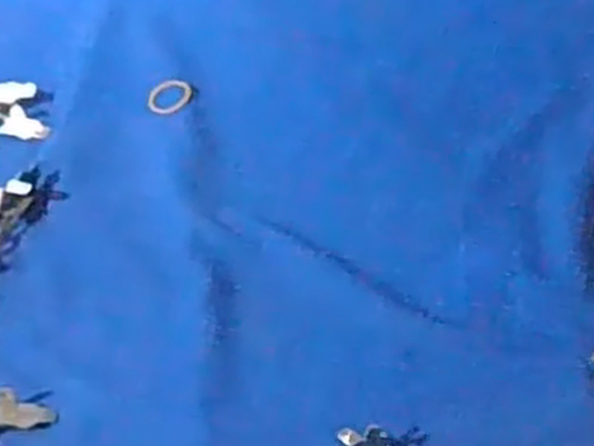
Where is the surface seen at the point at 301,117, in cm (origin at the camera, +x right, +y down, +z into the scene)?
(0.9, -7.4, 64.4)

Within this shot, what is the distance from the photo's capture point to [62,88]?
2.266 feet

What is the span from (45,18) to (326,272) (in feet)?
1.12

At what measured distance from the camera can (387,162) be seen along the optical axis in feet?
1.98

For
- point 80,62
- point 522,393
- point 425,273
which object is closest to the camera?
point 522,393

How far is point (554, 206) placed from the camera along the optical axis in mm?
538

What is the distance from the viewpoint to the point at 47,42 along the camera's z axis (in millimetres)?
733

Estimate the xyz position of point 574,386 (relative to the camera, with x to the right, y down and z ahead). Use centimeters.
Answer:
(15.1, 9.1, 44.7)

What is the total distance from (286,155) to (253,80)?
0.08 meters

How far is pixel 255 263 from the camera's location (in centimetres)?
56.8

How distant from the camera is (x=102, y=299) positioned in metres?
0.57

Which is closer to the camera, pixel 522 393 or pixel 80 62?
pixel 522 393

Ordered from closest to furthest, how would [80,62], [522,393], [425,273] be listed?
[522,393] < [425,273] < [80,62]

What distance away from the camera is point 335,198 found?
593 millimetres

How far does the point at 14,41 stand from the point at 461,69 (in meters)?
0.33

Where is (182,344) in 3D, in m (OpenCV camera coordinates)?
(-0.061, 0.072, 0.537)

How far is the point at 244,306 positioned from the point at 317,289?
4.4cm

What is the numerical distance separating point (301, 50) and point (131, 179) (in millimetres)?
169

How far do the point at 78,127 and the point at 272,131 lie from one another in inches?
5.09

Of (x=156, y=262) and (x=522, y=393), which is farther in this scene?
(x=156, y=262)

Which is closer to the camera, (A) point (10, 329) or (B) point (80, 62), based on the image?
(A) point (10, 329)

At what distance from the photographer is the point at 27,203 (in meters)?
0.62

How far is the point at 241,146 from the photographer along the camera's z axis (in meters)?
0.63
